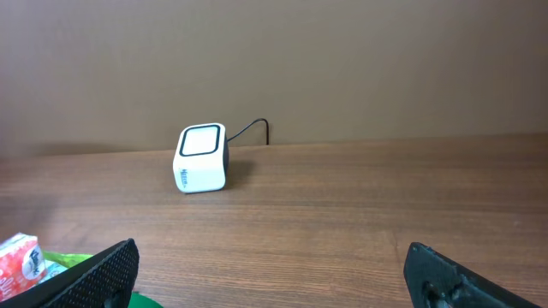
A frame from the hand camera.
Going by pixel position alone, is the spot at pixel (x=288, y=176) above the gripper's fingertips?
Yes.

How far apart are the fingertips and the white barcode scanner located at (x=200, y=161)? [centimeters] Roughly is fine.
40 centimeters.

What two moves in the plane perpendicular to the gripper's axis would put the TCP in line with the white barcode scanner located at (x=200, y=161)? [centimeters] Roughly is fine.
Left 12 centimeters and down 14 centimeters.

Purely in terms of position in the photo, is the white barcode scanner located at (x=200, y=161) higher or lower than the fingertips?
Higher.

